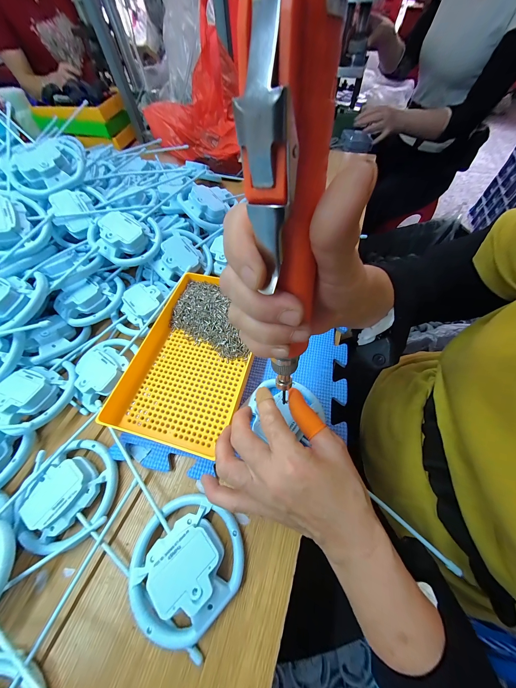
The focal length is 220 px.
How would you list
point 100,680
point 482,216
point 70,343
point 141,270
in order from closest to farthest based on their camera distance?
point 100,680, point 70,343, point 141,270, point 482,216

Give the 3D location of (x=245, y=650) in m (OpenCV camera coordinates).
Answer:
(-0.011, 0.268, 0.195)

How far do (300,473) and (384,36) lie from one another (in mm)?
1288

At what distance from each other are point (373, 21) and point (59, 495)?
4.245ft

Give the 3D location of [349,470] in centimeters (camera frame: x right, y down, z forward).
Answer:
(7.3, 10.1, 17.8)

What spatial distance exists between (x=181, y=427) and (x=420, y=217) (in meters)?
1.59

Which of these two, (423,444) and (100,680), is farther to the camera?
(423,444)

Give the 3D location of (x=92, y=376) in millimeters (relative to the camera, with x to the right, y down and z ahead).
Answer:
(-221, 43, 297)

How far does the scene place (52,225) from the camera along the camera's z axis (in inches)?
13.74

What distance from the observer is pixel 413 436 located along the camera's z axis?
303 millimetres

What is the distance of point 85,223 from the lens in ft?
1.17

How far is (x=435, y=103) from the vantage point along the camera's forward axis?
881 millimetres

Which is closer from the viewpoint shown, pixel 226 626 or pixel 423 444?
pixel 226 626

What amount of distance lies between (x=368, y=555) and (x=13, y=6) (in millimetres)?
2124

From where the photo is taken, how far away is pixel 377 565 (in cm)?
15.4

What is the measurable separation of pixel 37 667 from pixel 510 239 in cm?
55.7

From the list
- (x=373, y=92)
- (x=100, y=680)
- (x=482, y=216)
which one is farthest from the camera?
(x=482, y=216)

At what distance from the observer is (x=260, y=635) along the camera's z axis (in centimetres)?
19.9

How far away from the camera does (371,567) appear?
0.507 ft

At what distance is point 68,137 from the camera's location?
67.0 centimetres

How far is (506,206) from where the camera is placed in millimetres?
1679

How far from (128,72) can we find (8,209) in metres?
1.18
